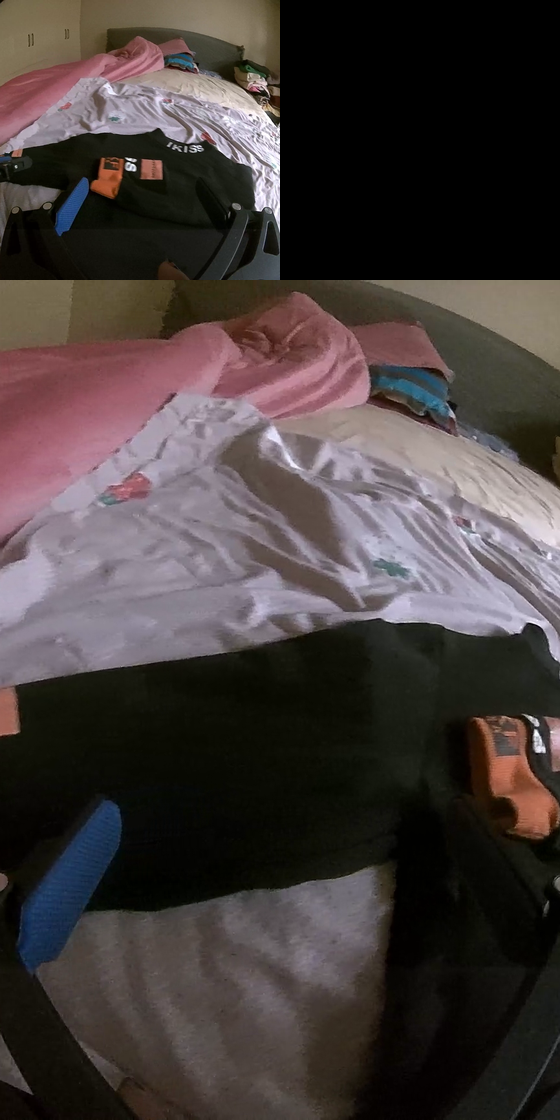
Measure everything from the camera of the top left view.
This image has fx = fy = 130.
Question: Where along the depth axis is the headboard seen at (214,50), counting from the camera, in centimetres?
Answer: About 132.9 centimetres

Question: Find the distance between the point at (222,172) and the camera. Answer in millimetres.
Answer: About 251 millimetres

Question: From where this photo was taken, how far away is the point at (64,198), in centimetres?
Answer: About 7.4 centimetres

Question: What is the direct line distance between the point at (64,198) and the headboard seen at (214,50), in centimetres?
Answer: About 213.2 centimetres

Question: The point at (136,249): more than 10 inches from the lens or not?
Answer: No

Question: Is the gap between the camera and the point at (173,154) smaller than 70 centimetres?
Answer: Yes

